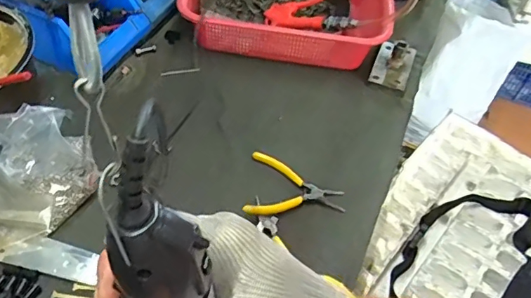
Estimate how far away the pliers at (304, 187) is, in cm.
64.4
